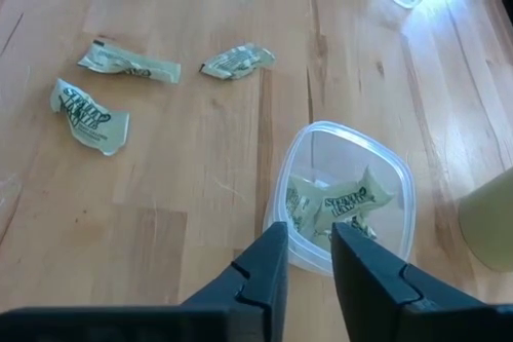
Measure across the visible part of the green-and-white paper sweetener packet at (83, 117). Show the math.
True size ≈ 4.9 cm
Endpoints: (50, 101), (126, 138)
Size in pixels = √((126 - 50)² + (138 - 101)²) = 85 px
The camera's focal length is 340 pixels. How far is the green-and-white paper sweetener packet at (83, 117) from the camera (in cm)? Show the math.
Depth = focal length × true size / size in pixels = 340 × 4.9 / 85 = 19.6 cm
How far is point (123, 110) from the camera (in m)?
0.221
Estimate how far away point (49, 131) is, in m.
0.198
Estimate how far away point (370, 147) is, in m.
0.217
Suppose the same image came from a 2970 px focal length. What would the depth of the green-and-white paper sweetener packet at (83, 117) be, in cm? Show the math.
Depth = focal length × true size / size in pixels = 2970 × 4.9 / 85 = 171.2 cm
